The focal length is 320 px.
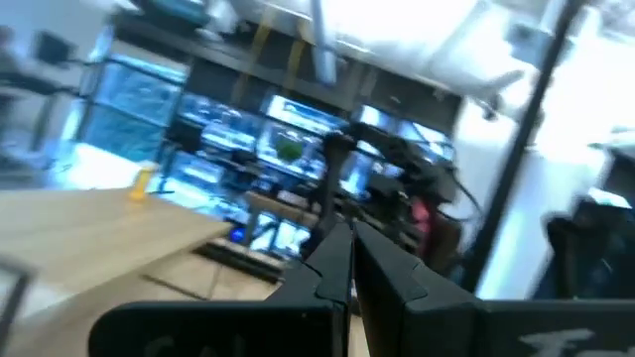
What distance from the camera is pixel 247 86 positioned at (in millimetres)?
4329

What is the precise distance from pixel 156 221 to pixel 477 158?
15.138 feet

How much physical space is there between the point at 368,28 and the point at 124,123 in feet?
10.972

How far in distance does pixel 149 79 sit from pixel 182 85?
424 millimetres

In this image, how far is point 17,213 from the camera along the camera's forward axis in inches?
12.13

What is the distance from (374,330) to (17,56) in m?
4.685

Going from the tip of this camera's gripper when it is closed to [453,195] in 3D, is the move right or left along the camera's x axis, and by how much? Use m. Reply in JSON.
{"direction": "right", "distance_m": 0.221}

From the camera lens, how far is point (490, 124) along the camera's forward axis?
439.8 centimetres

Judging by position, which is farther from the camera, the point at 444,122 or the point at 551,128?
the point at 444,122

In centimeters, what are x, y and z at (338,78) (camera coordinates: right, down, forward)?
(24.7, -141.4, 442.0)

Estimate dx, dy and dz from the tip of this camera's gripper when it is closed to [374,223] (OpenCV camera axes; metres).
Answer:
(0.084, 0.055, 0.453)

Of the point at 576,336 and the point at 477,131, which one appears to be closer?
the point at 576,336

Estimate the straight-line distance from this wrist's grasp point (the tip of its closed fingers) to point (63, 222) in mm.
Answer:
351

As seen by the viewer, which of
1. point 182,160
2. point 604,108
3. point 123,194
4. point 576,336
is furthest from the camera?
point 182,160

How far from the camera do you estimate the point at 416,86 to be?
177.05 inches

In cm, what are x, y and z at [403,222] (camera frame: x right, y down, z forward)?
(13.9, 6.9, 54.3)

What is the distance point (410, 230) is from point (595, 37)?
143.70 inches

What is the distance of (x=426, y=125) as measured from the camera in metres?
4.473

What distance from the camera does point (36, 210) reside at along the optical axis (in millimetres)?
331

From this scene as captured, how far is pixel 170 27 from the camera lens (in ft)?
13.844

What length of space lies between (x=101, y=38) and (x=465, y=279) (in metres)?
5.085

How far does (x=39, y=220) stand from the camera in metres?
0.311

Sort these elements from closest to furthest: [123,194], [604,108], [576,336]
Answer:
1. [576,336]
2. [123,194]
3. [604,108]

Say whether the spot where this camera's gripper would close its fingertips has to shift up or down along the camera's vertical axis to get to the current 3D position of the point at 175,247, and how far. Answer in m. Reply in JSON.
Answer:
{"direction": "down", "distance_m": 0.059}

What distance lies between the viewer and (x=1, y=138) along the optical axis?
3.134 meters

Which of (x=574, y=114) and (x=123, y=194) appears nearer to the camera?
(x=123, y=194)

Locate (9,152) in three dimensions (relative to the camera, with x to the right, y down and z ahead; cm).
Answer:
(-312.6, -29.4, 319.2)
